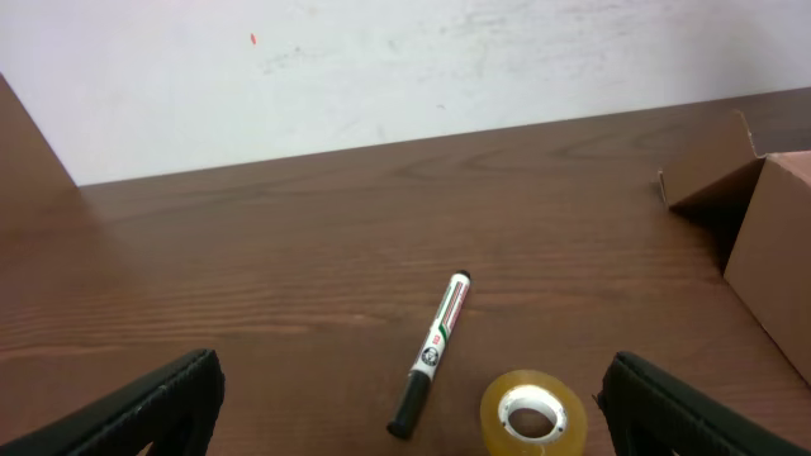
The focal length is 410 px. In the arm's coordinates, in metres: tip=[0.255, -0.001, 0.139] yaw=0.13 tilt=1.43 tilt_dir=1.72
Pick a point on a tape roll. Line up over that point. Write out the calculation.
Tape roll: pixel (522, 390)
Going straight down, the gripper lands: below the image
Error right in the image ~ 0.048 m
Error up in the image ~ 0.081 m
Image right, in the arm's axes = (cos(yaw), sin(yaw)) = (cos(0.13), sin(0.13)) = (0.992, 0.130)
Image up, in the arm's axes = (-sin(yaw), cos(yaw)) = (-0.130, 0.992)
Move = error right * image right + error up * image up = 0.048 * (0.992, 0.130) + 0.081 * (-0.130, 0.992) = (0.037, 0.087) m
Goal = tip + move = (0.255, -0.001) + (0.037, 0.087) = (0.292, 0.086) m
Length of the move = sqrt(0.037**2 + 0.087**2) = 0.095 m
Already lined up (within 0.02 m)? 0.095 >= 0.02, so no
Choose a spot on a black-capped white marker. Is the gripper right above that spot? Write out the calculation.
Black-capped white marker: pixel (421, 375)
Going straight down, the gripper lands: below the image
Error right in the image ~ -0.010 m
Error up in the image ~ 0.102 m
Image right, in the arm's axes = (cos(yaw), sin(yaw)) = (cos(0.13), sin(0.13)) = (0.992, 0.130)
Image up, in the arm's axes = (-sin(yaw), cos(yaw)) = (-0.130, 0.992)
Move = error right * image right + error up * image up = -0.010 * (0.992, 0.130) + 0.102 * (-0.130, 0.992) = (-0.023, 0.100) m
Goal = tip + move = (0.255, -0.001) + (-0.023, 0.100) = (0.232, 0.099) m
Length of the move = sqrt((-0.023)**2 + 0.100**2) = 0.103 m
Lined up (within 0.02 m)? 0.103 >= 0.02, so no
